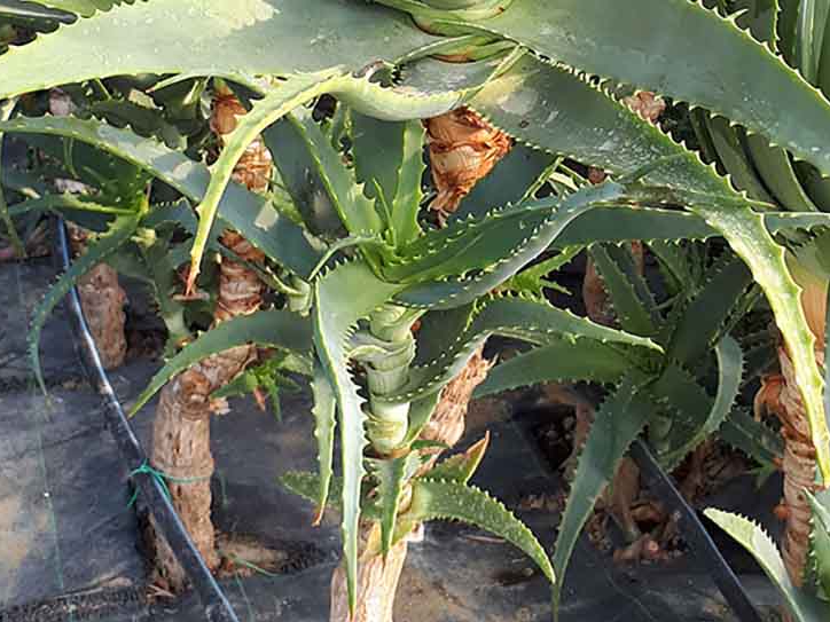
(1) Which lies at a shorter distance from the camera: the black drip irrigation tube at (741, 603) or the green aloe leaf at (665, 170)?
Solution: The green aloe leaf
